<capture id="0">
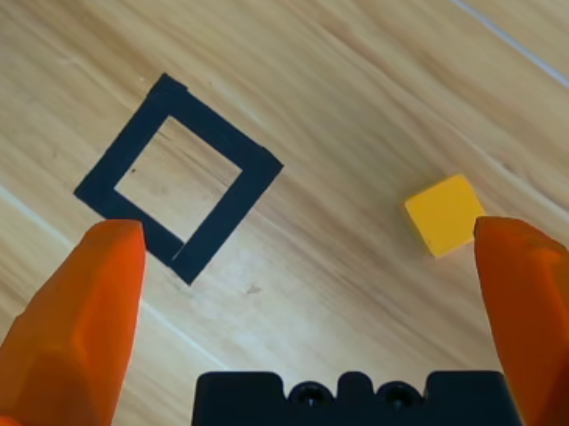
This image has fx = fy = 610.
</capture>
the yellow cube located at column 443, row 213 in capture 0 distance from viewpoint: 36 centimeters
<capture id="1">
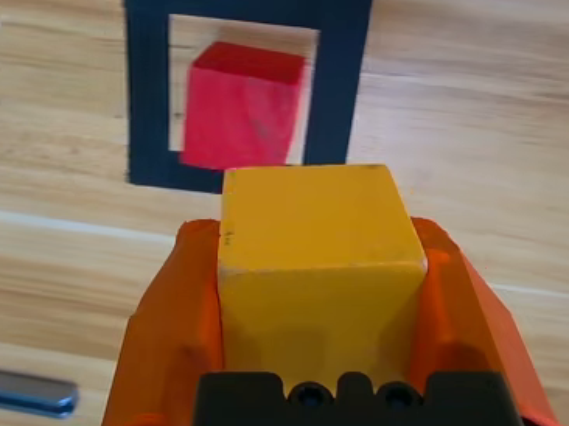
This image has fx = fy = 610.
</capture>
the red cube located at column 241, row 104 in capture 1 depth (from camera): 23 centimeters
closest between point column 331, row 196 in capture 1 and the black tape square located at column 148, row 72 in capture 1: Point column 331, row 196 in capture 1
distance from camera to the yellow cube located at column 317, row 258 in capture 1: 12 centimeters
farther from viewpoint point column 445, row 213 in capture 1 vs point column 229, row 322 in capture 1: Point column 445, row 213 in capture 1
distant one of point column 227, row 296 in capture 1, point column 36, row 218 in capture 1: Point column 36, row 218 in capture 1
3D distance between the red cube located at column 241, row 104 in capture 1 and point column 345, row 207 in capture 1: 11 centimeters
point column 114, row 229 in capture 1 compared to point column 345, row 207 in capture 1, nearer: Point column 345, row 207 in capture 1
